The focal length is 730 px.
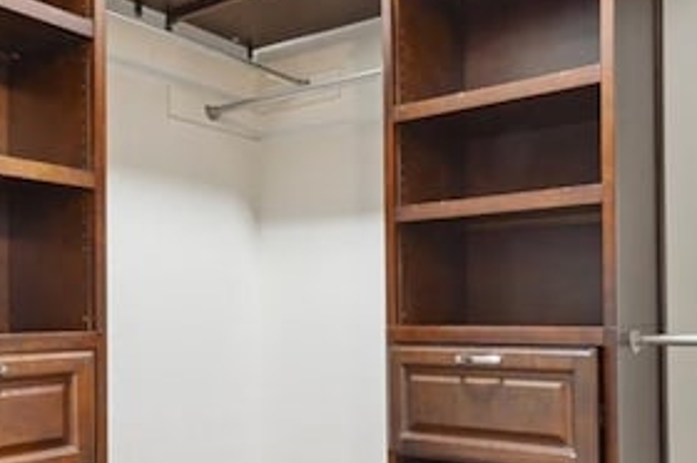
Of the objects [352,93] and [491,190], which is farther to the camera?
[352,93]

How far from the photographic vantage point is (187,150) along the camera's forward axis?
8.34 ft

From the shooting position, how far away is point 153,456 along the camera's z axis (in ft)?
7.51

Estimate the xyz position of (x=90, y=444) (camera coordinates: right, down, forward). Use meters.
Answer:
(-0.59, 0.49, 1.64)

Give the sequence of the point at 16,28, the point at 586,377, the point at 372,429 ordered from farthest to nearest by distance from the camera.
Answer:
the point at 372,429 > the point at 16,28 > the point at 586,377

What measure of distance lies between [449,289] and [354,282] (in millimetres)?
513

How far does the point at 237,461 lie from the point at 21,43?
151cm

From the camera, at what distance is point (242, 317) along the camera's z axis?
2.68m

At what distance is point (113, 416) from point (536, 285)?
1.32 metres

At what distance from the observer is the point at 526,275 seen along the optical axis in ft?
6.67

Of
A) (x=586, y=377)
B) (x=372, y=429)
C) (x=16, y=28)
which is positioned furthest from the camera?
(x=372, y=429)

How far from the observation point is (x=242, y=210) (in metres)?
2.73

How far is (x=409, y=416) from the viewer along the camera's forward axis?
5.83ft

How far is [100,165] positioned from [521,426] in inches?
45.1

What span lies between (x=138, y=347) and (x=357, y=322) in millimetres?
718

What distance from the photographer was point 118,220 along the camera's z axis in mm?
2294

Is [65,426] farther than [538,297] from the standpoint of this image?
No

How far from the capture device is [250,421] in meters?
2.67

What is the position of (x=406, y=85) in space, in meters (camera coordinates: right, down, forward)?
(0.16, -0.37, 1.96)

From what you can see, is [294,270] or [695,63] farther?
[294,270]

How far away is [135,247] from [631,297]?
149 cm

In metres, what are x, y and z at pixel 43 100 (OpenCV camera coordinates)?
(-0.75, -0.31, 1.89)

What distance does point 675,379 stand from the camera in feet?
6.05
